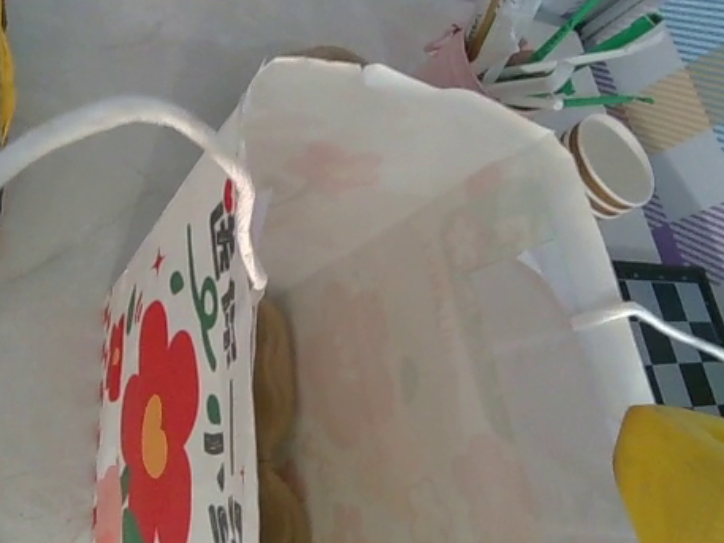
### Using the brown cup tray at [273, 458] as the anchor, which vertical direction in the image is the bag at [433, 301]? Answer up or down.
Up

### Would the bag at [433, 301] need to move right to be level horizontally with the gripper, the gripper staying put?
No

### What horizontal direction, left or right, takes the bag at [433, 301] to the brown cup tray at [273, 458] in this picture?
Left

